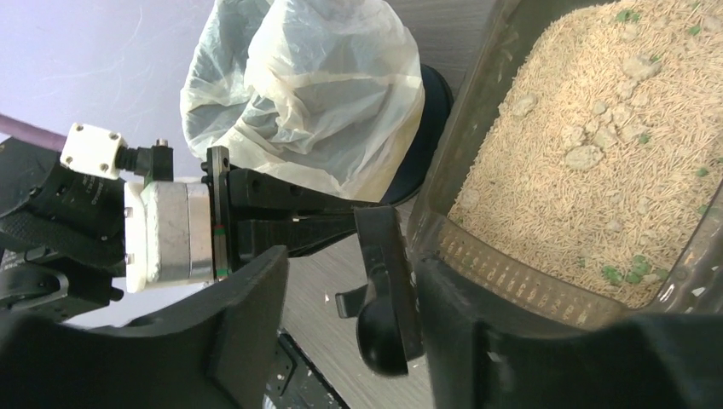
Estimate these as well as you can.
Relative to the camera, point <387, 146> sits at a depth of 37.1 cm.
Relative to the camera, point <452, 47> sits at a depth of 51.3 cm.
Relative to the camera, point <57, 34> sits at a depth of 59.1 cm.
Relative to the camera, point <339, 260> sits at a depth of 58.9 cm.
